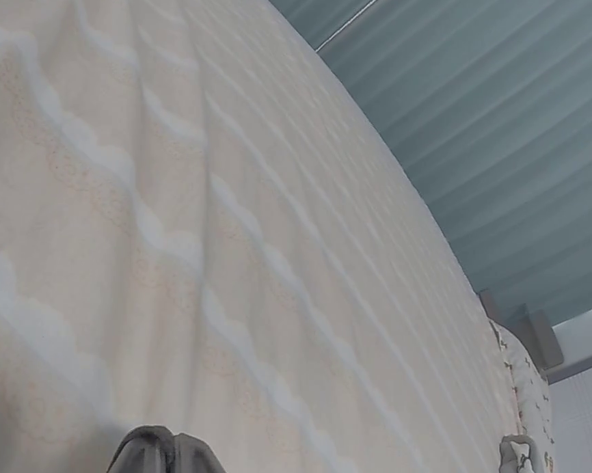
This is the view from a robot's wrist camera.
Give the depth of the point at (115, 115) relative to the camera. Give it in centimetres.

About 16.2 cm from the camera.

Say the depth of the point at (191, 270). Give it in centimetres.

15.4 cm from the camera.

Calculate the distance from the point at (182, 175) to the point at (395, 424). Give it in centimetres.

About 25.3 cm, straight-line.

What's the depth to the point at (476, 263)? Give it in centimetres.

Close to 165.1 cm.

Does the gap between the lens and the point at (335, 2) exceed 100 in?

No.

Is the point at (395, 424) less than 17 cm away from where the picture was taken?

No.

